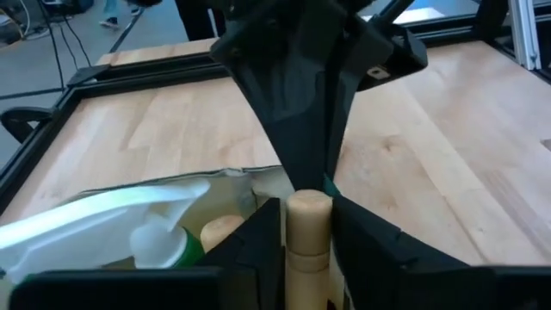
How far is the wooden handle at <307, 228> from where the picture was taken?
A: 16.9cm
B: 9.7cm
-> B
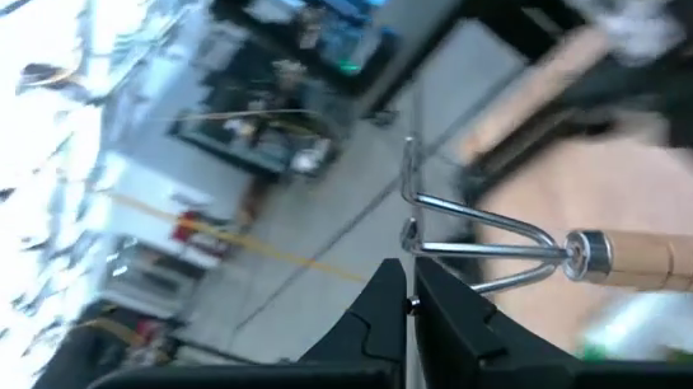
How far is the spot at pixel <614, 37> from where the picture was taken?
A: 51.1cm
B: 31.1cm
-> A
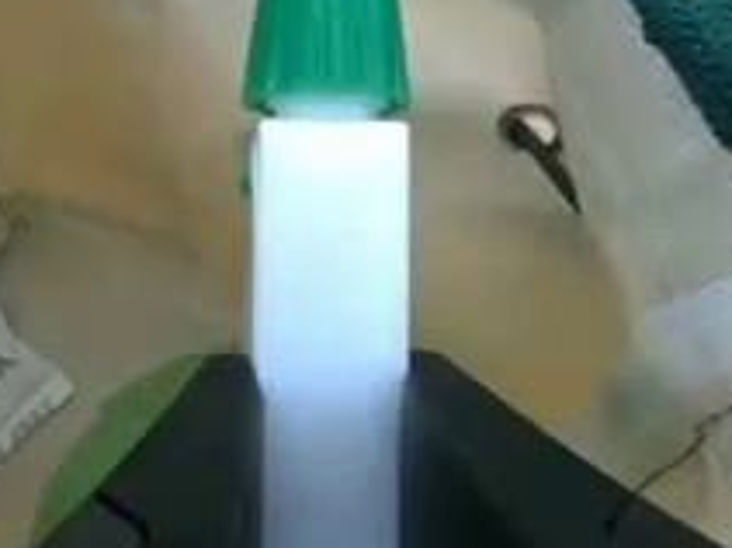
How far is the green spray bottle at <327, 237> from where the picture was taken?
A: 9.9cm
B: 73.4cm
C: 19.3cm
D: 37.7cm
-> A
